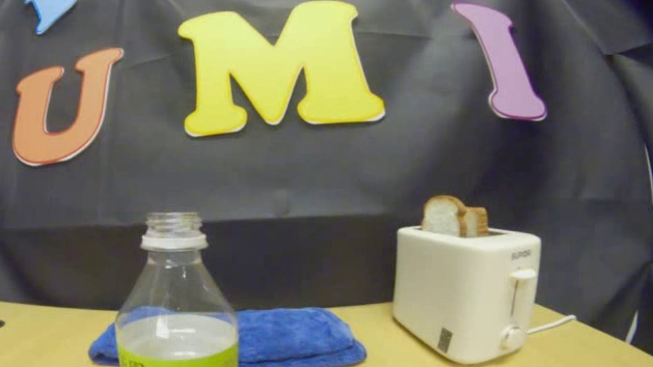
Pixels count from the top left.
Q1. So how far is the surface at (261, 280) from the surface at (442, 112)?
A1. 0.464 m.

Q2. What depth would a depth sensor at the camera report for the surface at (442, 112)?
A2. 0.558 m.

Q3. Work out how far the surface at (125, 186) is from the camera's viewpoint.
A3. 0.542 m.

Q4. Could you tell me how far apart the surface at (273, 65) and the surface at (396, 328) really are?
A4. 0.539 m.

